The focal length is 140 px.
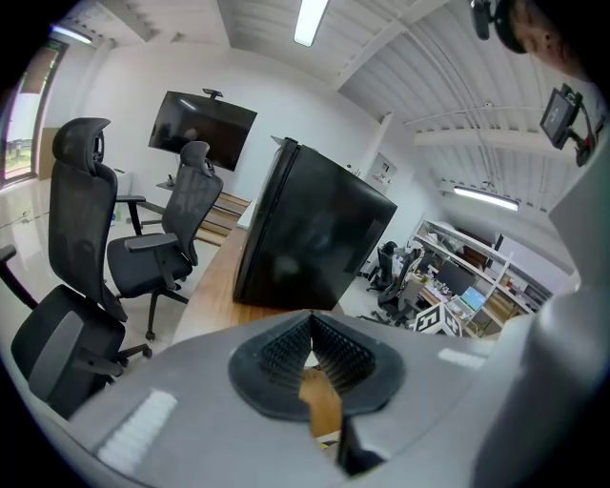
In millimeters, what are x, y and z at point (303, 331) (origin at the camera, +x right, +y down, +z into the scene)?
(-3, 64, 94)

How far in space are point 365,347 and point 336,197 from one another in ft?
1.098

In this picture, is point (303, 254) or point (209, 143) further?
point (209, 143)

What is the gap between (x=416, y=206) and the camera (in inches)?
99.67

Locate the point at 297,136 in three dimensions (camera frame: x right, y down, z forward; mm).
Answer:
(-132, -1419, 1673)

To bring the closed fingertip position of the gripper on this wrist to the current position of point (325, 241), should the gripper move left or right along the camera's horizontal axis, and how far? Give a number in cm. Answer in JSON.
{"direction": "right", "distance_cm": 4.1}

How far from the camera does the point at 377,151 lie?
1833mm

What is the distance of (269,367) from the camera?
0.201ft

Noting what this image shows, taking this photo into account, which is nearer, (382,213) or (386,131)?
(382,213)

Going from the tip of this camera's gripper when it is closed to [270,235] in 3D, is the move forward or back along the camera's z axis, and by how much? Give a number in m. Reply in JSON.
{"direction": "forward", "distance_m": 0.238}

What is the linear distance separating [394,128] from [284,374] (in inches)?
113.16

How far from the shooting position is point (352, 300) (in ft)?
6.742

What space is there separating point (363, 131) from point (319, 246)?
2388 mm

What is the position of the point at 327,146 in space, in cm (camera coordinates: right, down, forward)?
(27.8, -136.4, 180.7)

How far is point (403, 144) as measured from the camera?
187.0cm

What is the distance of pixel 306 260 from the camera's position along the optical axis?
16.05 inches

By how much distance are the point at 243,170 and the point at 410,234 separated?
3.393 m

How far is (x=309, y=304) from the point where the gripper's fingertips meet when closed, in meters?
0.427

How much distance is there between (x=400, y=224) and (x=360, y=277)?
1381 millimetres

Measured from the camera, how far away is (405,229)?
2.677m

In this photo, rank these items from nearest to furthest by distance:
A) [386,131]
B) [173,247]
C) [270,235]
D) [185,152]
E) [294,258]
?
[270,235]
[294,258]
[185,152]
[173,247]
[386,131]

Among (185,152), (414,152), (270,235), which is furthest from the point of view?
(414,152)

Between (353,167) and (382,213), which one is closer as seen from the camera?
(382,213)

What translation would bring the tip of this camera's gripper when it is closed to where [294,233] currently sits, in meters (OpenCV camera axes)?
(-0.042, -0.078, 0.251)

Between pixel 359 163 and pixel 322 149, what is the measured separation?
63.6cm

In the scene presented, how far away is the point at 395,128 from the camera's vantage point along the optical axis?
5.667 ft

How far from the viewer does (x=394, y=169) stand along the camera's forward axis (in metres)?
2.010
